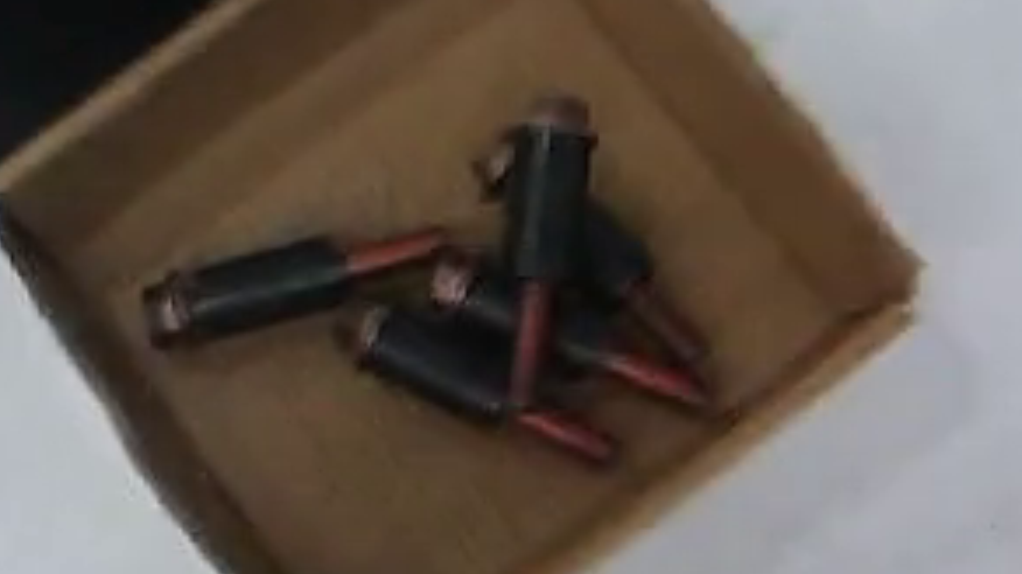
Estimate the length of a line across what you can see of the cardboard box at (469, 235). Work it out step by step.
Physical size ~ 16.3 cm
Endpoints: (148, 475), (737, 36)
Size in the image = sqrt((737 - 148)**2 + (475 - 36)**2) = 735 px
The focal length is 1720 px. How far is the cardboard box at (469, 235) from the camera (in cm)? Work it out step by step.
Depth = focal length * physical size / size in the image = 1720 * 16.3 / 735 = 38.1 cm
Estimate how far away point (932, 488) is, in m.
0.410
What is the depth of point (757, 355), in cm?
41.2
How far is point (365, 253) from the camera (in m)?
0.401
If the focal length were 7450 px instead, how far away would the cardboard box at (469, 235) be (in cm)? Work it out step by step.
Depth = focal length * physical size / size in the image = 7450 * 16.3 / 735 = 165.2 cm
